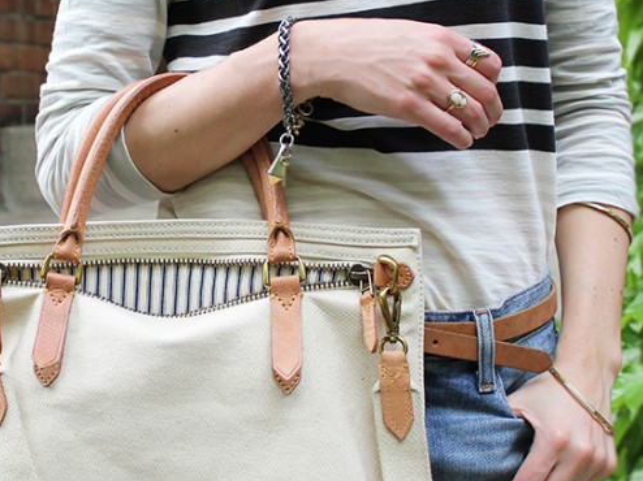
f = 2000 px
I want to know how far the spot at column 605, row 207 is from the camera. 151 centimeters
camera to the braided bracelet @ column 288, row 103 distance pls 139 centimeters
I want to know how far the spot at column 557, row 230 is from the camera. 154 centimeters
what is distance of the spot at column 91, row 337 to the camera 137 centimeters
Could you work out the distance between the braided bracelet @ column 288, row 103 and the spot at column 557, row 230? 27 centimeters
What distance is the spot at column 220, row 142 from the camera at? 143 centimeters
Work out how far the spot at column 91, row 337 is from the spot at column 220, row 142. 17 centimeters
